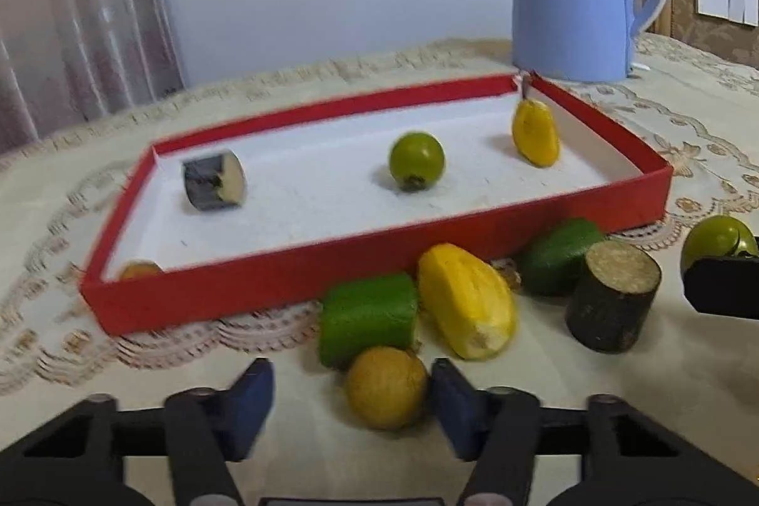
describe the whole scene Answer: A shallow tray with red sides and a white inside sits on a patterned cream tablecloth, holding a few pieces of produce. More green, yellow and dark-skinned pieces lie in front of it, near a black gripper, and another dark gripper part at the right edge is by a green round fruit. A blue jug-like container stands behind the tray, with a pale wall and a curtain in the background.
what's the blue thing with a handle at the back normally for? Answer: holding and pouring liquids
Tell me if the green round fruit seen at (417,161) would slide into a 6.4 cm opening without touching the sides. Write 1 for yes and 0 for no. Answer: 1
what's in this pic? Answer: A black gripper is at a small yellowish-brown round fruit, with cut vegetables and other fruit in and around a shallow red-edged tray on a table.
